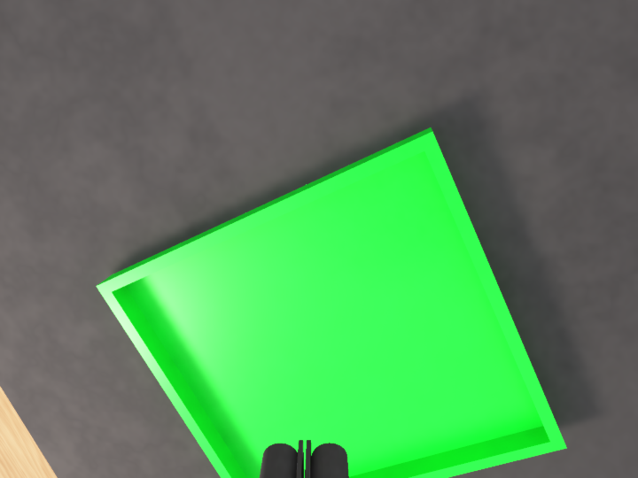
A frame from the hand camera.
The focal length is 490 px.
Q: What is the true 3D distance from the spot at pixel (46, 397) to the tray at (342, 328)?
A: approx. 0.212m
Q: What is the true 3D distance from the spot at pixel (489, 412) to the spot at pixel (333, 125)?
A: approx. 0.181m
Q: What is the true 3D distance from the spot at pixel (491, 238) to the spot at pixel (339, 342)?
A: approx. 0.100m
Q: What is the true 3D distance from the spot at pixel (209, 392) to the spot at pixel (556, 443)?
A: approx. 0.199m
